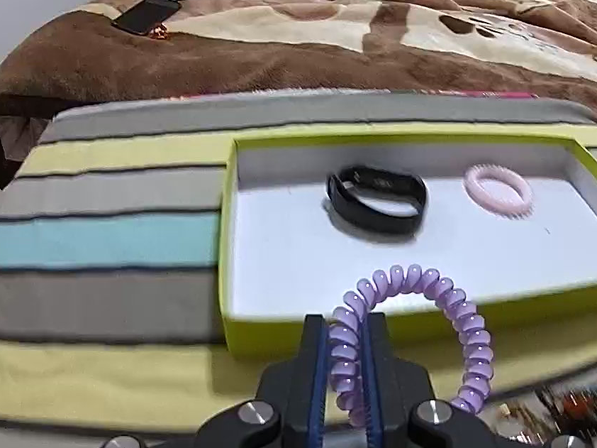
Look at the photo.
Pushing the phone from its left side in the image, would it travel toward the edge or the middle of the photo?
the middle
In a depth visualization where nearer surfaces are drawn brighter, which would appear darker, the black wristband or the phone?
the phone
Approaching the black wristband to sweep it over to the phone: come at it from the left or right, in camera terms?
right
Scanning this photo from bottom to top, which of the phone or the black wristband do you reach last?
the phone
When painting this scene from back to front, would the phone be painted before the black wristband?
yes
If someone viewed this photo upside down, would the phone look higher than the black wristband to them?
no
